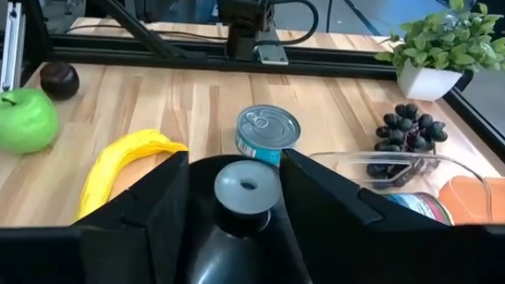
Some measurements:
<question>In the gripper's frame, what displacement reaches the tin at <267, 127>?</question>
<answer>It's 2.5 inches right, 4.0 inches down and 10.9 inches forward in the gripper's frame.</answer>
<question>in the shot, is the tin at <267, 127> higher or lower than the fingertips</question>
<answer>In the shot, the tin at <267, 127> appears higher than the fingertips.</answer>
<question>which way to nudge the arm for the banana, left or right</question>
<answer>Left!</answer>
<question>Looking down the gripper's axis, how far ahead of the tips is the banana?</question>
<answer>About 9.3 inches, forward only.</answer>
